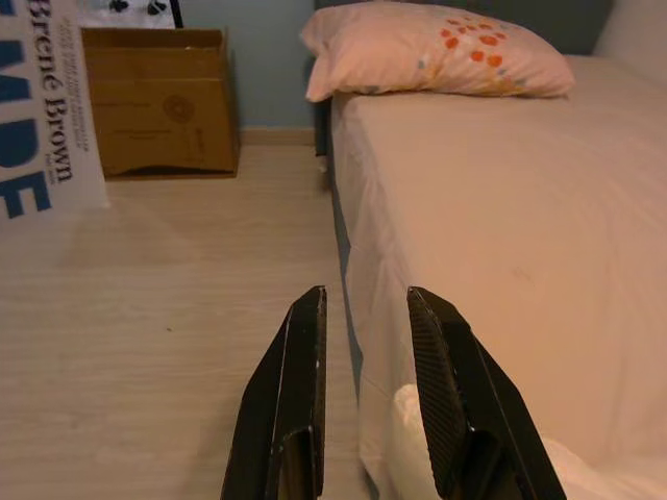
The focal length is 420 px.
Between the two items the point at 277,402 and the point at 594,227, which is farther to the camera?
the point at 594,227

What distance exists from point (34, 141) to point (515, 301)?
46.6 centimetres

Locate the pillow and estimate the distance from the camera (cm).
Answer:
(438,47), 92.8 cm

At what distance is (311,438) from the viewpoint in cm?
6.8

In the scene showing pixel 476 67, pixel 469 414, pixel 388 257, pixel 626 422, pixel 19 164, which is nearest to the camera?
pixel 469 414

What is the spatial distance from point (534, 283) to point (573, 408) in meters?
0.156

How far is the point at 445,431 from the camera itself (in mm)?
78

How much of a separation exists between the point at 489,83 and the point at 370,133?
35.3 centimetres

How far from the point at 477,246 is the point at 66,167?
1.517 feet

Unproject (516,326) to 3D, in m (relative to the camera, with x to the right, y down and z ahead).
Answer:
(0.198, 0.084, 0.461)

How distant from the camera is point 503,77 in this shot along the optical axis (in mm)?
945

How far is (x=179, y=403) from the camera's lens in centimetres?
84.6

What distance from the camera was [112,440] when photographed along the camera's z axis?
80.7 centimetres

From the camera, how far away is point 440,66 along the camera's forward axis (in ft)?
3.071

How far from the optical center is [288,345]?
0.271ft

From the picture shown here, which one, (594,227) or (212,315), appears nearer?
(594,227)

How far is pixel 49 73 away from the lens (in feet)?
0.779

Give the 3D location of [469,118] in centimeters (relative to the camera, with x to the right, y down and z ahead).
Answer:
(27.6, -26.4, 86.1)
